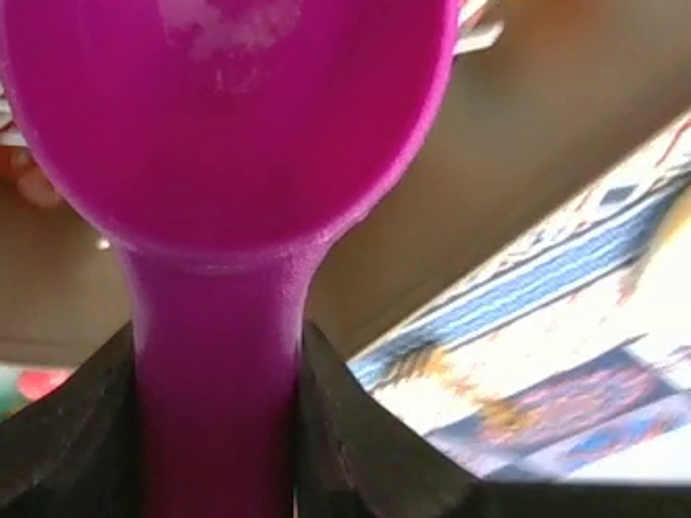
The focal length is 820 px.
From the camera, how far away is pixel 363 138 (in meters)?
0.10

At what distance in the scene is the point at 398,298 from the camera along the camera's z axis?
8.92 inches

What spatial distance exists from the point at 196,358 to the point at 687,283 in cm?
29.4

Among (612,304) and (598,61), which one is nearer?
(598,61)

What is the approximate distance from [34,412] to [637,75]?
6.28 inches

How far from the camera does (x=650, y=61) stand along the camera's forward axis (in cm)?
19.4

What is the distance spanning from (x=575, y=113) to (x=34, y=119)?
145 mm

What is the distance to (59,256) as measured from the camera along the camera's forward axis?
0.660 feet

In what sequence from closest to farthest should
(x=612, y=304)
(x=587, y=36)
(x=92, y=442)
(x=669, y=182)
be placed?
(x=92, y=442) → (x=587, y=36) → (x=669, y=182) → (x=612, y=304)

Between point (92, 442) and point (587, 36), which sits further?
point (587, 36)

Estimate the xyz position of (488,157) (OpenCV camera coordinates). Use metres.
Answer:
(0.037, -0.027, 0.221)

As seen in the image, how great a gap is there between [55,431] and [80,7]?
5.1 centimetres

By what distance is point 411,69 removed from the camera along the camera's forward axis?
0.10m

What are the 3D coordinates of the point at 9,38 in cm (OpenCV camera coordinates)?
(-4.2, -2.8, 9.7)

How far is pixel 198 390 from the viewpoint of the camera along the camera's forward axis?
4.29 inches

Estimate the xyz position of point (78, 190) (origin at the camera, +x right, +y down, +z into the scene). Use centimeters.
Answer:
(-3.4, -0.9, 10.2)

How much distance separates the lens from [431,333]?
359 mm

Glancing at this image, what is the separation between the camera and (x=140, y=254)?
10.5cm

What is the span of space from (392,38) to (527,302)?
0.870ft

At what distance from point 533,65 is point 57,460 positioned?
6.59 inches

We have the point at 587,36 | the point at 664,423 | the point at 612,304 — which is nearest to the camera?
the point at 587,36

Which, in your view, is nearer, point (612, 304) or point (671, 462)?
point (612, 304)

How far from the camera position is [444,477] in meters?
0.08
